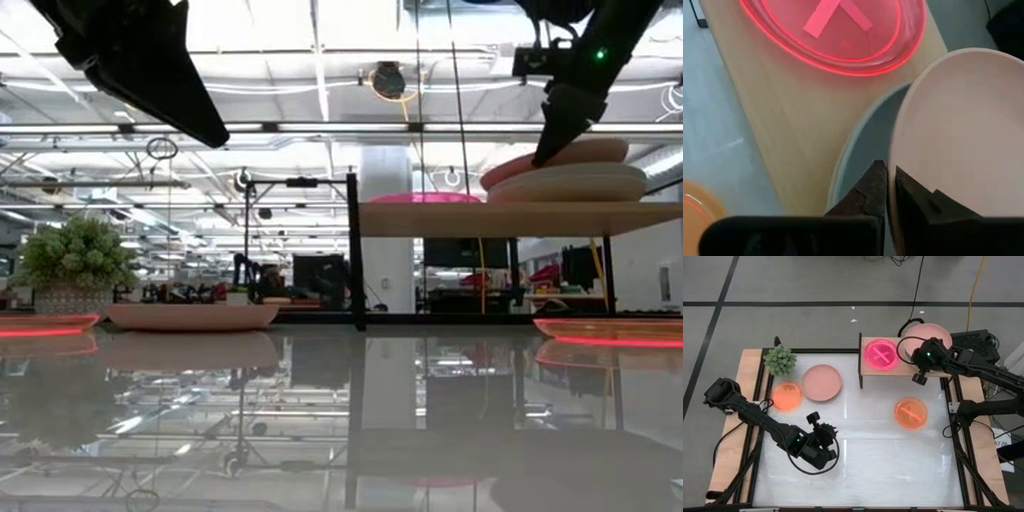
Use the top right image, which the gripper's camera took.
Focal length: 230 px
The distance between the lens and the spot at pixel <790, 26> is 157 mm.
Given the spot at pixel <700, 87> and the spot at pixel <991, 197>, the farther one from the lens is the spot at pixel <700, 87>.
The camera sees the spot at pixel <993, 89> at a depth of 161 mm.
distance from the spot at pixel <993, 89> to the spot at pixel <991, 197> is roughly 75 mm
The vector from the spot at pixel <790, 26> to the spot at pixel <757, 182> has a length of 186 mm.
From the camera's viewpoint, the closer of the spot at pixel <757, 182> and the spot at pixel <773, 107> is the spot at pixel <773, 107>.
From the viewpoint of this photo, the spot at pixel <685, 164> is 247 mm away.
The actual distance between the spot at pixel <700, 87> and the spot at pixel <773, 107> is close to 173 mm.
